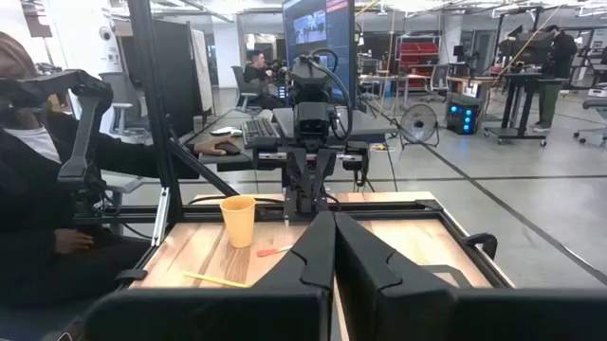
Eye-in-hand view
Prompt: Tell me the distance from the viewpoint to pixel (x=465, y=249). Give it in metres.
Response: Approximately 0.702 m

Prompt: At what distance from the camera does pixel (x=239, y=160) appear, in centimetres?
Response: Approximately 115.7 cm

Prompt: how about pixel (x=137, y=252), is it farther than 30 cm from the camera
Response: Yes

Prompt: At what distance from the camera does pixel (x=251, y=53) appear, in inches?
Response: Approximately 208.1 in

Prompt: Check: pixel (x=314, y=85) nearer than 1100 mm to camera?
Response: Yes

